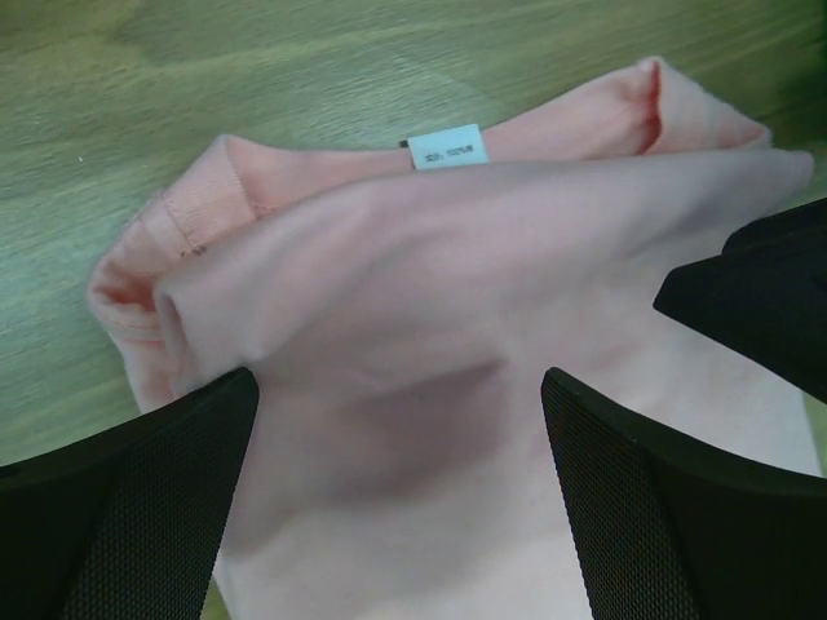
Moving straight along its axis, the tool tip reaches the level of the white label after seven centimetres.
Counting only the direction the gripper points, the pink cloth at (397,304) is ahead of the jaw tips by two centimetres.
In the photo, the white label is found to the right of the gripper.
